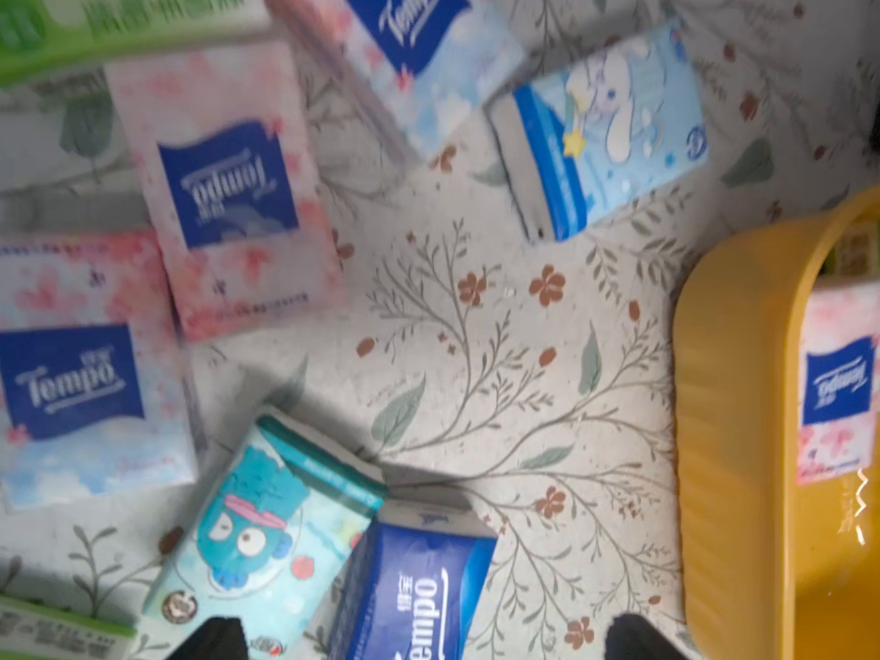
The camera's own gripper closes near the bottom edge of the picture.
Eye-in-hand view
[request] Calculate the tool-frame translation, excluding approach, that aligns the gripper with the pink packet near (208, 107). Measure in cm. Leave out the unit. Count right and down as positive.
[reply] -5.8, -9.7
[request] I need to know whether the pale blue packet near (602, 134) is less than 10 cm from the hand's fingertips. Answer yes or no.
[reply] No.
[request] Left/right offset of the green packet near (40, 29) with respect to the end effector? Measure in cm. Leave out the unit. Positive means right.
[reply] -9.5
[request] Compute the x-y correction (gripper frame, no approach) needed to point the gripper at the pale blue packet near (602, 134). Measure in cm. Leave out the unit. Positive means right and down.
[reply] 6.7, -9.1
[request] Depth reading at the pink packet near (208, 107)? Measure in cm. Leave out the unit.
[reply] 12.4
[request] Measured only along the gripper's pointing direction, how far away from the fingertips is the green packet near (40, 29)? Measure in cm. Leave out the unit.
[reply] 7.6
